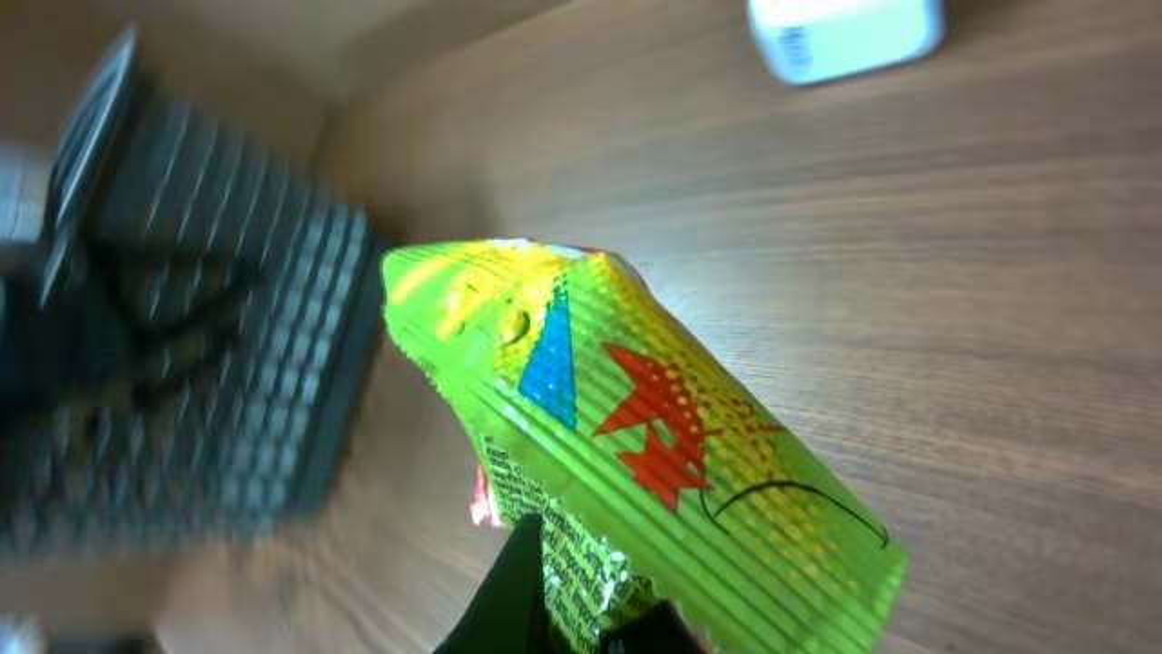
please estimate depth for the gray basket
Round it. 54 cm.
